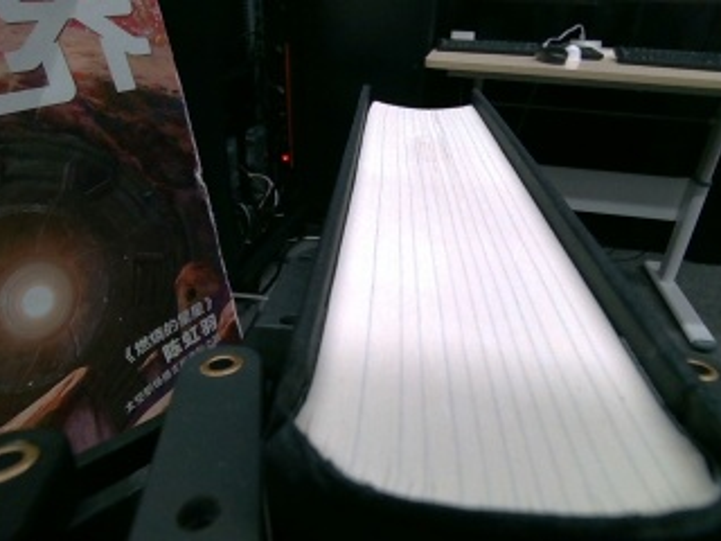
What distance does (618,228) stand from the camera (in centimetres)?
191.7

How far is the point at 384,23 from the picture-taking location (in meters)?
1.435

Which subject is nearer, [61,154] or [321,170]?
[61,154]

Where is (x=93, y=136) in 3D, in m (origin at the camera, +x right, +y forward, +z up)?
(-0.080, 0.152, 0.041)

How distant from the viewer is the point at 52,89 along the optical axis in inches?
5.56

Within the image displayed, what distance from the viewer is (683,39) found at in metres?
1.505

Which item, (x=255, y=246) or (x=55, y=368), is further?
(x=255, y=246)

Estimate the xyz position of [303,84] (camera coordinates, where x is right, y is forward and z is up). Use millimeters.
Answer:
(-200, 1749, 659)

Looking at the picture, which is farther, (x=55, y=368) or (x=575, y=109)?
(x=575, y=109)

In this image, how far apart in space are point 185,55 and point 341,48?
51.8cm

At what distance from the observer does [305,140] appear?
1805 mm

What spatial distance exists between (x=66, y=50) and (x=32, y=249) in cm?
5.7

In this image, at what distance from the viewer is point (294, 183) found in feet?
6.043

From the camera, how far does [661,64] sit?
1237 millimetres

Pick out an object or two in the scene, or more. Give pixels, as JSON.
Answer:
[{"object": "black-covered book", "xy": [476, 305]}]

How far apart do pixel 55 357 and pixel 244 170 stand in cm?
157.3

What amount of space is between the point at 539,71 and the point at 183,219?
1.217 meters

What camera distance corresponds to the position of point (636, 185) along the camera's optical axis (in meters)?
1.635
